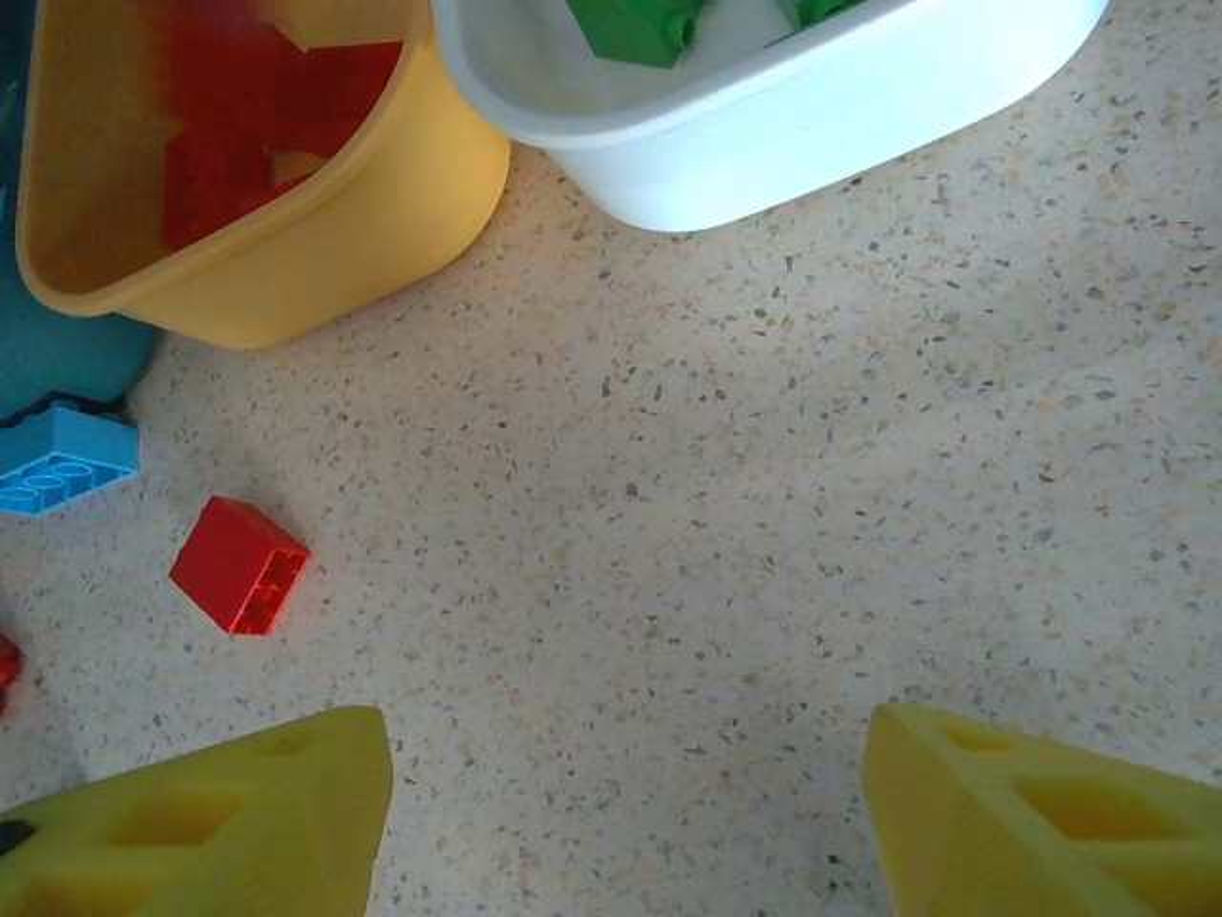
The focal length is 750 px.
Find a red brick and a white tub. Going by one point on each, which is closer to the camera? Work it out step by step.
Red brick: pixel (239, 566), depth ≈ 23.7 cm
White tub: pixel (764, 117), depth ≈ 15.5 cm
Depths: 15.5 < 23.7
Closer: white tub
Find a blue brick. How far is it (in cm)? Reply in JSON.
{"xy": [67, 459], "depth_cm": 27.5}
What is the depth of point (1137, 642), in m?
0.152
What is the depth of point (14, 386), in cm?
26.5
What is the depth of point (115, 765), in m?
0.260
